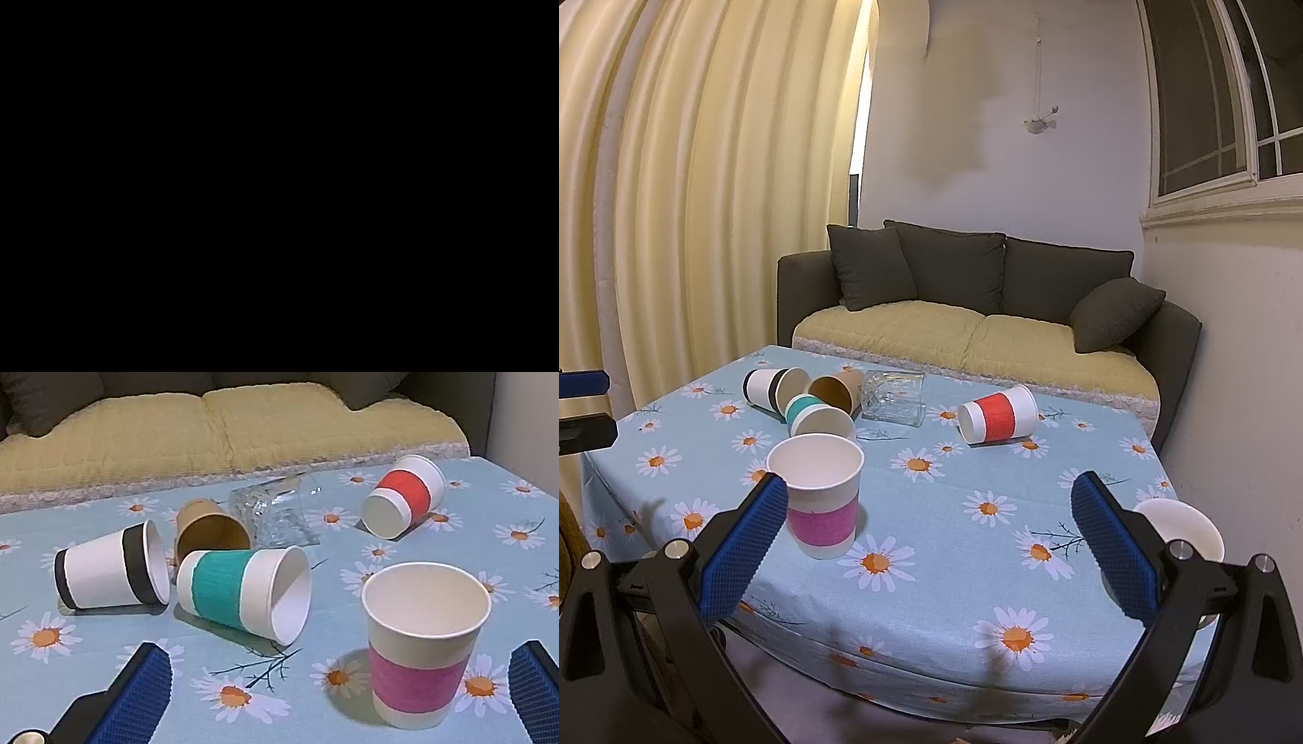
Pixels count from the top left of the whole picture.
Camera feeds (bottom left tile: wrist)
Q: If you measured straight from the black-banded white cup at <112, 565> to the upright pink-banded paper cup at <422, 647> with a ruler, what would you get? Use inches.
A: 10.1 in
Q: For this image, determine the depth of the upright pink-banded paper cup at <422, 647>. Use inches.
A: 9.4 in
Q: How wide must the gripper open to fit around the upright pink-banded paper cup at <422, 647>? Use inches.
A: 2.4 in
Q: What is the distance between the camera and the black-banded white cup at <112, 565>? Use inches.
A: 13.7 in
